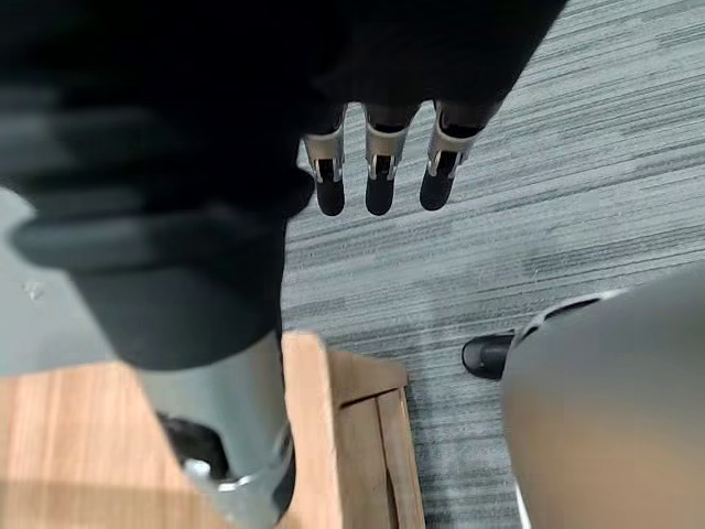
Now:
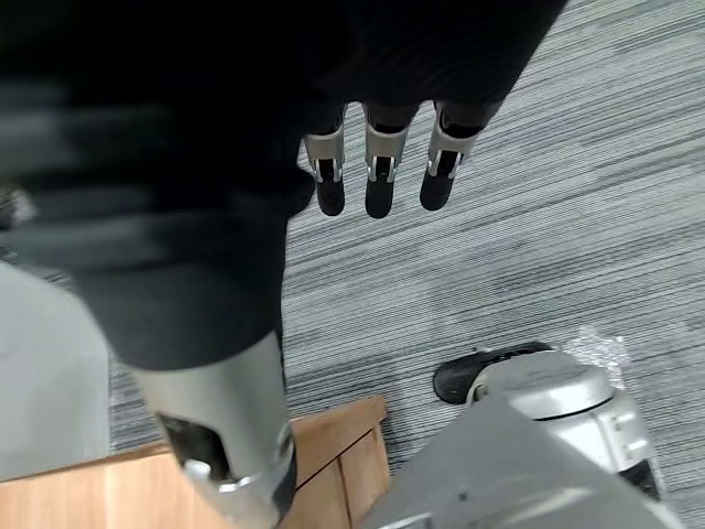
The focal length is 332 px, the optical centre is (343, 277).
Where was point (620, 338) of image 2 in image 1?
hidden
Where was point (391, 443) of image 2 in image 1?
[411, 410]
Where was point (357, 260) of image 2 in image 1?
[386, 234]
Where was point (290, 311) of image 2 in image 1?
[317, 278]
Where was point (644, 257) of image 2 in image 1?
[679, 248]
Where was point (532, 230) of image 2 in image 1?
[567, 214]
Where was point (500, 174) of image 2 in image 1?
[538, 157]
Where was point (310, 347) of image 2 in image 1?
[334, 314]
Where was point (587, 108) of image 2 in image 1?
[628, 98]
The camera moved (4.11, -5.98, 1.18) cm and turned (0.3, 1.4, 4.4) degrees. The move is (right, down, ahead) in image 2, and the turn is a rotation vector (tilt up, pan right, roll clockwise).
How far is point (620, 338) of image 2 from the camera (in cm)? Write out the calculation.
Match in image 1: hidden, so can't triangulate
Estimated depth ≈ 56.4 cm
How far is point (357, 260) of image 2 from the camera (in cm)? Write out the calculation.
Match in image 1: (386, 234)
Lens distortion: small
With the camera's turn undone = (386, 234) rotated by (-0.3, -1.4, -4.4) degrees = (374, 233)
Disparity in y = 233 − 260 = -27 px
Pixels from centre = 233 − 277 = -44 px
Depth = (focal length × move down − pixels from centre × move ahead) / disparity = (332 × (-5.98) − (-44) × 1.18) / (-27) = (-1985.36 − (-51.92)) / (-27) = -1933.44 / (-27) = 71.6 cm
